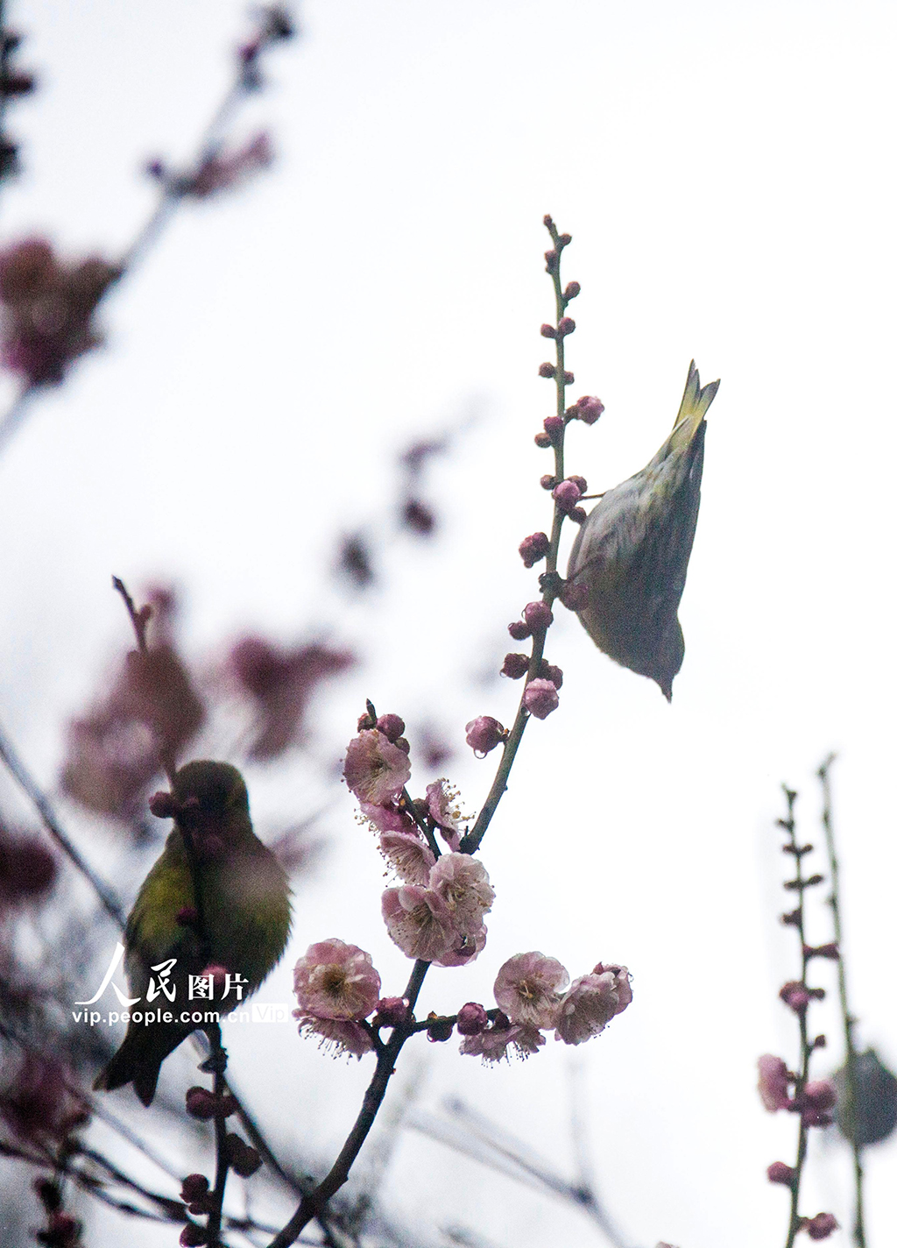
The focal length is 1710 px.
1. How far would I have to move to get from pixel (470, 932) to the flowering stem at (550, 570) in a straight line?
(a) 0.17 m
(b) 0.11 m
(b)
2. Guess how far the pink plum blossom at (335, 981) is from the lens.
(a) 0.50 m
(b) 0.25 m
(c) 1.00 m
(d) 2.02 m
(a)
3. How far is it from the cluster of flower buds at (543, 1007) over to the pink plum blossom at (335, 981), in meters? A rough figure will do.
0.06 m
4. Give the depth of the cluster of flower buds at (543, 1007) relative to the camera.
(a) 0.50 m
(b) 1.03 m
(a)
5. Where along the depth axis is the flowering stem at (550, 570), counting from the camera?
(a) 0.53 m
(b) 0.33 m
(a)
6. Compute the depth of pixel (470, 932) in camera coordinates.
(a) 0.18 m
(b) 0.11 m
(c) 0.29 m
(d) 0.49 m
(d)
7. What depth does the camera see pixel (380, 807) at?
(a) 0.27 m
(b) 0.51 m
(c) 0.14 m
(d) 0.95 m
(b)
